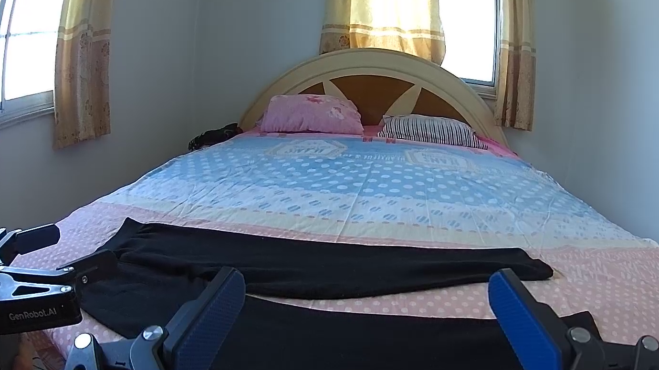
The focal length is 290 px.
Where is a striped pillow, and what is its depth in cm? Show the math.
Position in the image: (411, 127)
Opposite edges: (384, 124), (475, 134)
Apparent size = √((475 - 384)² + (134 - 124)²) = 92 px
Real size ≈ 54.8 cm
Distance from the camera = focal length · real size / apparent size = 290 · 54.8 / 92 = 172.7 cm
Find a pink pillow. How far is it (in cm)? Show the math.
Position in the image: (289, 112)
Opposite edges: (265, 112), (360, 115)
Apparent size = √((360 - 265)² + (115 - 112)²) = 95 px
Real size ≈ 56.5 cm
Distance from the camera = focal length · real size / apparent size = 290 · 56.5 / 95 = 172.5 cm
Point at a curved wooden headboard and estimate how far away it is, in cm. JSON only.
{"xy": [385, 82], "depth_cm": 191.3}
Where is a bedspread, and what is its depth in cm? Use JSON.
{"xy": [321, 187], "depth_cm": 83.0}
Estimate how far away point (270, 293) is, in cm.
38.5
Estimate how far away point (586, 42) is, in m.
1.54
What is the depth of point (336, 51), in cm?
187.3
